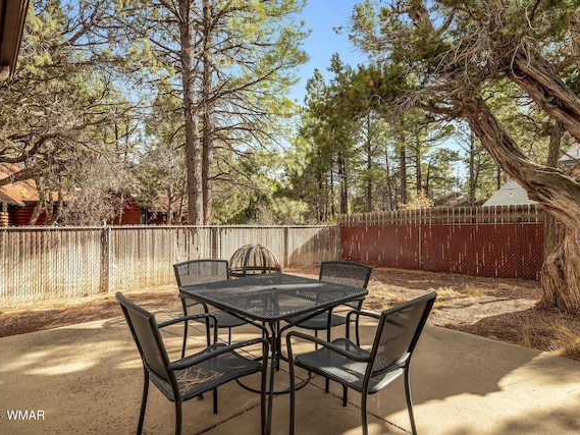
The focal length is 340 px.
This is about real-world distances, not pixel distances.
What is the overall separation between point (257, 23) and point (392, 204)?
897 inches

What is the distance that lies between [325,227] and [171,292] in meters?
6.02

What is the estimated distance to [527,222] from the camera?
7.59 m

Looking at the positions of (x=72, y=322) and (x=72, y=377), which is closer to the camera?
(x=72, y=377)

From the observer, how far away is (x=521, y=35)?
3.99m

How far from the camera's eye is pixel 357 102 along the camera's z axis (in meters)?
4.91

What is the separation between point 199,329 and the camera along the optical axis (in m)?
4.18

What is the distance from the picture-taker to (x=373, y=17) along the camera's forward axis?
5.49 m

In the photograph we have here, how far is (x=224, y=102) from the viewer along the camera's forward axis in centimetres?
909

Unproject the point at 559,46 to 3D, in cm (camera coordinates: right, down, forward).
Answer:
(424, -270, 536)

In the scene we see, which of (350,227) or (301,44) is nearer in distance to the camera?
(301,44)

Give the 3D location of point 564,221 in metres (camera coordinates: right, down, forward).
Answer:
(3.79, 0.06, 4.71)

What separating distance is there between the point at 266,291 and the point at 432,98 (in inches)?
155

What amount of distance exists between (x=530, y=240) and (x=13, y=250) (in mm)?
10112

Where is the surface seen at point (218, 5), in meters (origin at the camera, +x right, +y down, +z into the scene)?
(-1.71, -5.08, 8.12)

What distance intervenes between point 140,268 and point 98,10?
503 centimetres

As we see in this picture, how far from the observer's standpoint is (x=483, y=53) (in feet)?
14.1

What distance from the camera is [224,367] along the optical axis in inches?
84.7

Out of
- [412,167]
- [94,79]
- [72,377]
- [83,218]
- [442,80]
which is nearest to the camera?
[72,377]

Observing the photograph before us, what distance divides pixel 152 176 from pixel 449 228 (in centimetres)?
1097

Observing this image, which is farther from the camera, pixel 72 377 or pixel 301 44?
pixel 301 44

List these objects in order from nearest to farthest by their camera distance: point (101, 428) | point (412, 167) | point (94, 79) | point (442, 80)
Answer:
1. point (101, 428)
2. point (442, 80)
3. point (94, 79)
4. point (412, 167)

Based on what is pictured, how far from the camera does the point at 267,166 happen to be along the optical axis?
34.7 feet
